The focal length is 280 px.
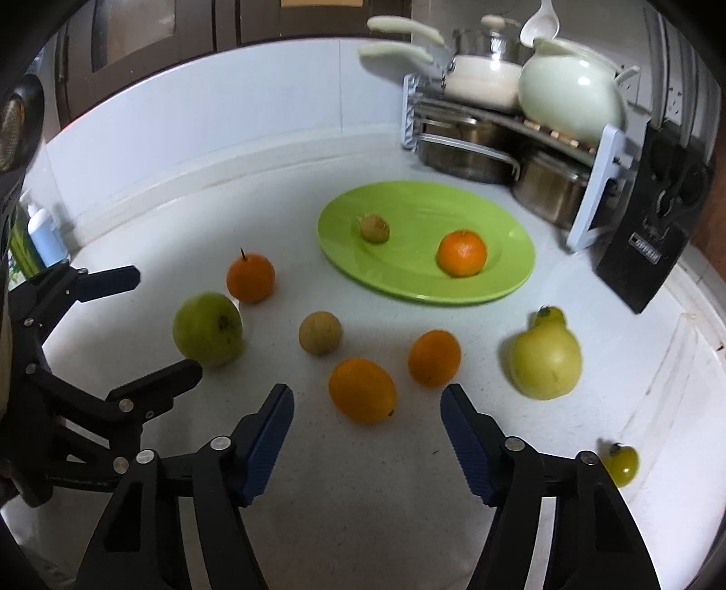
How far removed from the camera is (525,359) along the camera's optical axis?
0.142 m

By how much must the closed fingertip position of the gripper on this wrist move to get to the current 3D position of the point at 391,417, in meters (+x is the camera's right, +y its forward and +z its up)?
(0.013, 0.024, -0.025)

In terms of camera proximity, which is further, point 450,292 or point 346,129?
point 346,129

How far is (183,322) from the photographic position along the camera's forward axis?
0.145m

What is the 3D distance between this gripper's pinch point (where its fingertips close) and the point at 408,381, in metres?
0.048

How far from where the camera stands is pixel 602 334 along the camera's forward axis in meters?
0.191

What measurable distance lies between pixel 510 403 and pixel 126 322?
33.4 cm

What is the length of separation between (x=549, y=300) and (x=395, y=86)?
483 mm

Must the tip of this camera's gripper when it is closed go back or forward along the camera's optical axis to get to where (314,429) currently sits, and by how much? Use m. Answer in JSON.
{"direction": "forward", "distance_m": 0.019}

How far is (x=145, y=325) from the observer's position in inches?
7.75

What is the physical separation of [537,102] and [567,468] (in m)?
0.356

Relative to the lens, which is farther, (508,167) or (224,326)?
(508,167)

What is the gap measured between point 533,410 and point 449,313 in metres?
0.096

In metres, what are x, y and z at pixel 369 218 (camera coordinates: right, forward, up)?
(0.002, 0.251, 0.087)

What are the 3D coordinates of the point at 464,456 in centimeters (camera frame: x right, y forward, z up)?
(3.3, 8.2, -4.9)

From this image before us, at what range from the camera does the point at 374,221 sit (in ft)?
0.816

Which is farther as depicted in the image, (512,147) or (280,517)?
(512,147)

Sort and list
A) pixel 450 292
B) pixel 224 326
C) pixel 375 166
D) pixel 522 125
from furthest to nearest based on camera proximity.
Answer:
pixel 375 166 > pixel 522 125 > pixel 450 292 > pixel 224 326

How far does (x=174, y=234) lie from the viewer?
301mm

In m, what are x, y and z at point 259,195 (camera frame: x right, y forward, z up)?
(-0.156, 0.360, 0.169)

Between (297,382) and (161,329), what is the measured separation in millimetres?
140

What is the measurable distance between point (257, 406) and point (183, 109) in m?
0.482

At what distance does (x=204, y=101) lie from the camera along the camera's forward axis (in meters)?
0.306

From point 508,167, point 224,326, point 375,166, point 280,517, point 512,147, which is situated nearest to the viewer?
point 280,517

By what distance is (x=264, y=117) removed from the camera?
377 mm

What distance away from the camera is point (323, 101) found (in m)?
0.397

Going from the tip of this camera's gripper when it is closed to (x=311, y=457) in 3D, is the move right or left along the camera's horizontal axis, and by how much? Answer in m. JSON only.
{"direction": "left", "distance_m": 0.031}
